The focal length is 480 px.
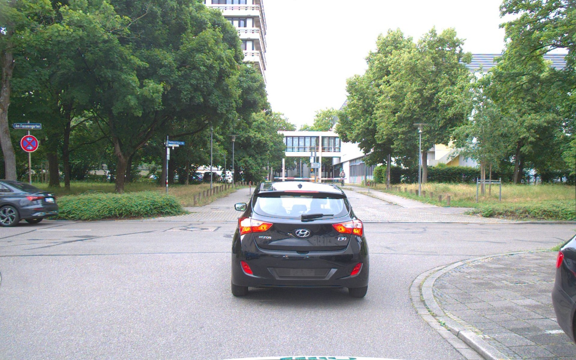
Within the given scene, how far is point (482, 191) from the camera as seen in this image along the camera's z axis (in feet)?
91.3

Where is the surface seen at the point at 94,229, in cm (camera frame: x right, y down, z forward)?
(-604, 150, 1474)

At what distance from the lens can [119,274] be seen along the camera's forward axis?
7.87 meters

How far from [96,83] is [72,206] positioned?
472 inches

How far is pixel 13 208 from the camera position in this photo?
14.7 meters

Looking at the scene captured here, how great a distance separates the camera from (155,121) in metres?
28.2

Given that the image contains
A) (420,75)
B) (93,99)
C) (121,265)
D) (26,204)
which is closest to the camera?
(121,265)

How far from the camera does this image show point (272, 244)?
5.72m

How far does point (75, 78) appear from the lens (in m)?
23.6

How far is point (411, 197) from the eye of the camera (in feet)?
96.1

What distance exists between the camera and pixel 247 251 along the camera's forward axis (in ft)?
18.8

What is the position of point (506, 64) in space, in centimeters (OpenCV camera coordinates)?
(905, -455, 2050)

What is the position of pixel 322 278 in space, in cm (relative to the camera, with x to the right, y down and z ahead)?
(35, 113, 566)

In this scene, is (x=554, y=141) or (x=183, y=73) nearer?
(x=183, y=73)

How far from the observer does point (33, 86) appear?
18.9 m

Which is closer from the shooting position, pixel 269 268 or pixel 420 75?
pixel 269 268

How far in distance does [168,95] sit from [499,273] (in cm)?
1893

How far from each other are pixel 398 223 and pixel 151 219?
29.5 ft

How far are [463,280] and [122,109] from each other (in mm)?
17741

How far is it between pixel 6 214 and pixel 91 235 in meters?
3.60

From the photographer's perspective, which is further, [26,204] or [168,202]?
[168,202]

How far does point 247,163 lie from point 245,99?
63.1 ft

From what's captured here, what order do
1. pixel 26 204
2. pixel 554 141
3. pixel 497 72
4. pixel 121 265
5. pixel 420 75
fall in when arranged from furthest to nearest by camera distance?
pixel 420 75, pixel 554 141, pixel 497 72, pixel 26 204, pixel 121 265
